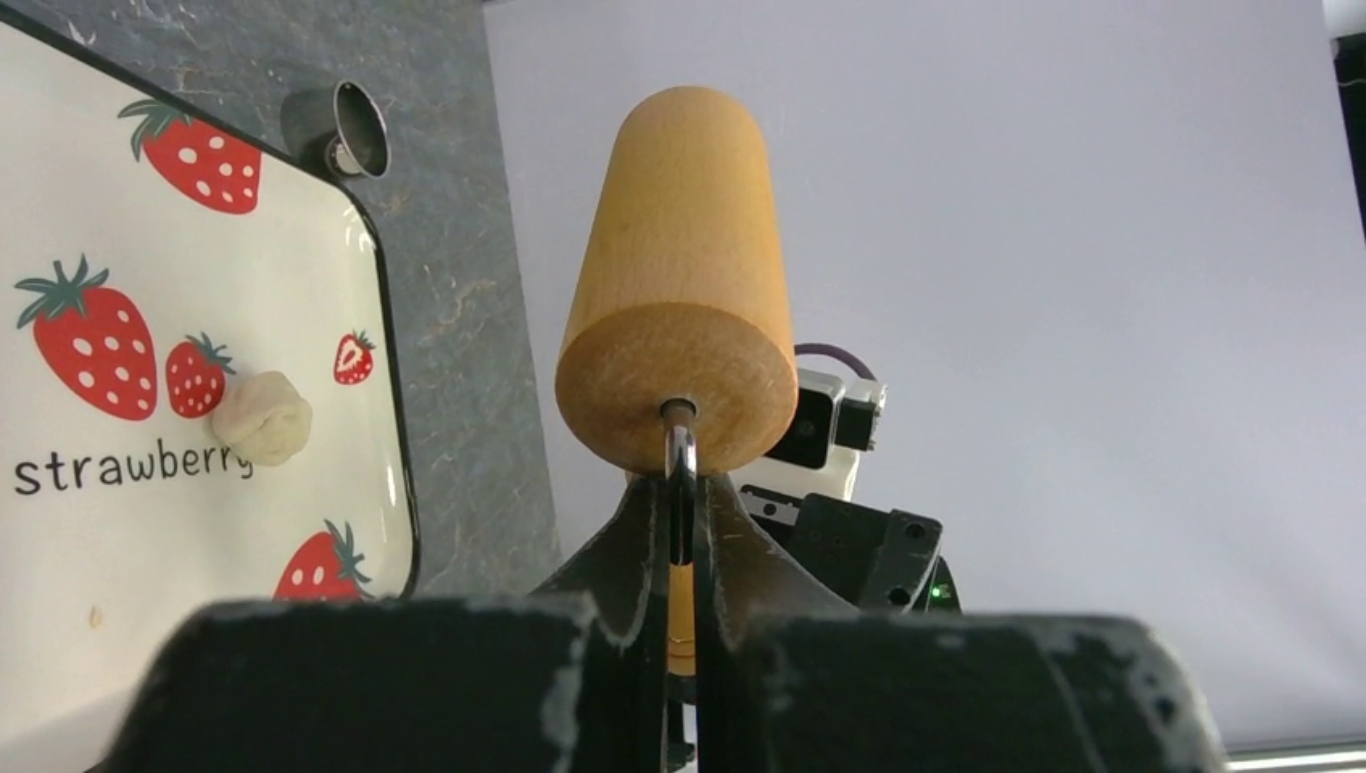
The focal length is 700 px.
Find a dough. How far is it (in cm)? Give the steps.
Location: (263, 417)
Edge pixels: (233, 389), (296, 451)
Span in pixels = √((296 − 233)² + (451 − 389)²) = 88 px
Real span ≈ 3.9 cm
Depth = focal length × real span / span in pixels = 700 × 3.9 / 88 = 31.0 cm
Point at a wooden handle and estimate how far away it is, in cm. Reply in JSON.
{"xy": [680, 318], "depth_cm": 11.9}
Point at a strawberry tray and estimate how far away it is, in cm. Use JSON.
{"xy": [192, 261], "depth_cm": 31.8}
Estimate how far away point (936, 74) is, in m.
0.780
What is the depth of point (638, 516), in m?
0.109
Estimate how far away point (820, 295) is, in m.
0.802
